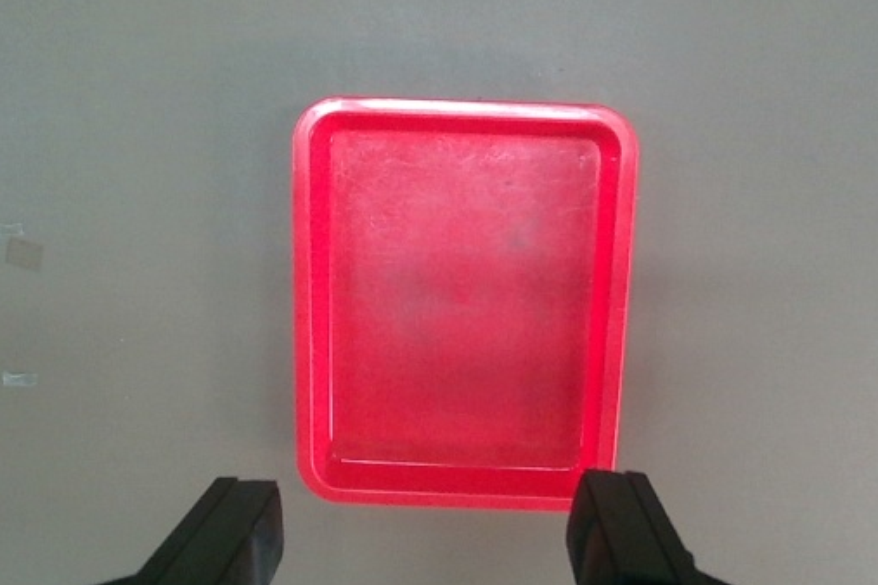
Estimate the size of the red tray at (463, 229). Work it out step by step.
Physical size ≈ 33.0 cm
Edges: (451, 504), (467, 103)
Size in the image = sqrt((467 - 451)^2 + (504 - 103)^2) = 401 px
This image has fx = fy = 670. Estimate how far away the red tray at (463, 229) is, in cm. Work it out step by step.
Distance = focal length * physical size / size in the image = 670 * 33.0 / 401 = 55.1 cm
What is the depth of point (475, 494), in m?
0.566
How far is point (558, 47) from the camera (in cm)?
52.9
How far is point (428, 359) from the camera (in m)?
0.571
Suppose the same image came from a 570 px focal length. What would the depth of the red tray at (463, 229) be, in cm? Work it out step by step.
Distance = focal length * physical size / size in the image = 570 * 33.0 / 401 = 46.9 cm
